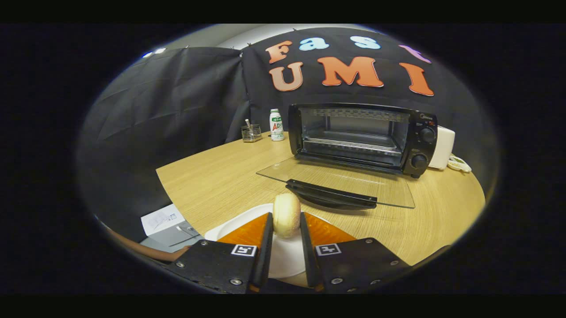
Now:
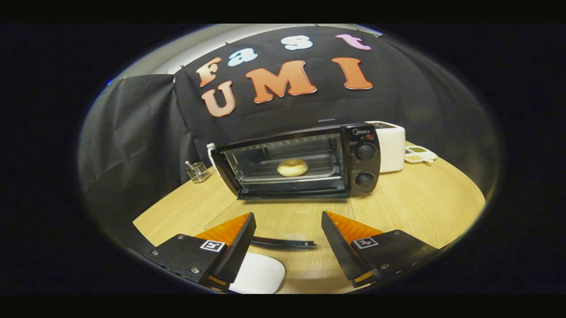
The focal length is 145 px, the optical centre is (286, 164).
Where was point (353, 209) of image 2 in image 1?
[402, 186]
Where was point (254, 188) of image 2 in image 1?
[314, 149]
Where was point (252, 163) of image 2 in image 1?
[314, 130]
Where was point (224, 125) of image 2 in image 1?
[286, 99]
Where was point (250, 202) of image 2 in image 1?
[305, 163]
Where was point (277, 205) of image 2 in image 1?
[333, 170]
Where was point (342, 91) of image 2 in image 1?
[406, 92]
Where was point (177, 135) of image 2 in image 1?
[235, 100]
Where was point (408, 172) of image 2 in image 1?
[448, 174]
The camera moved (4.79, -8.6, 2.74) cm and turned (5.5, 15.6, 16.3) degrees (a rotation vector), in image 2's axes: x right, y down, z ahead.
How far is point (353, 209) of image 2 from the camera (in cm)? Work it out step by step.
Match in image 1: (402, 186)
Lens distortion: too large to triangulate
Depth ~ 26.0 cm
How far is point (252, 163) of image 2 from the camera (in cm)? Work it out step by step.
Match in image 1: (314, 130)
Lens distortion: too large to triangulate
Depth ~ 45.2 cm
